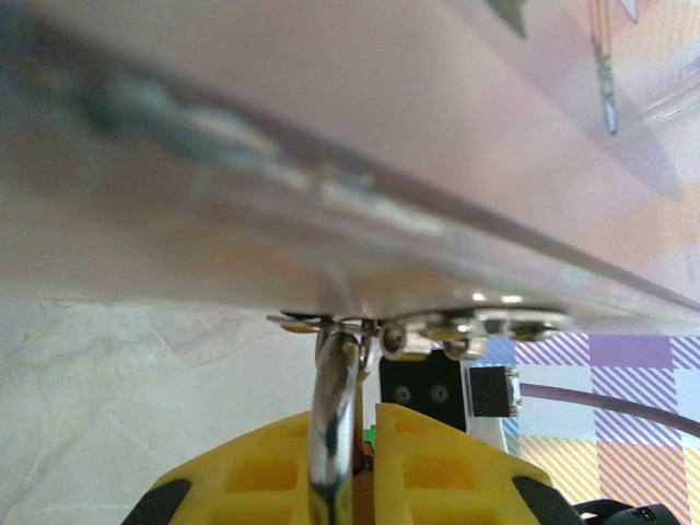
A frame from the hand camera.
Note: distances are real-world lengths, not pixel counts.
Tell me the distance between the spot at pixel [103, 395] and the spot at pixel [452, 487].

12.6cm

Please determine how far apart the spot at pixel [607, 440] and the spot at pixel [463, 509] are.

57.7cm

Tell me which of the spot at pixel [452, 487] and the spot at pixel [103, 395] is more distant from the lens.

the spot at pixel [103, 395]

